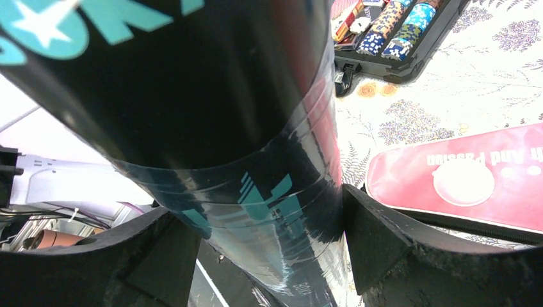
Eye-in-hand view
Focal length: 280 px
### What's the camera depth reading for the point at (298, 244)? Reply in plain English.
It's 105 mm away.

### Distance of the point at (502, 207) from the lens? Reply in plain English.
It's 327 mm away.

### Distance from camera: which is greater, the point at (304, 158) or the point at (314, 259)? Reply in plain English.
Looks like the point at (314, 259).

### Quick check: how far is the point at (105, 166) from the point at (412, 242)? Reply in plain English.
roughly 504 mm

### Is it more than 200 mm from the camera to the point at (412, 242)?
no

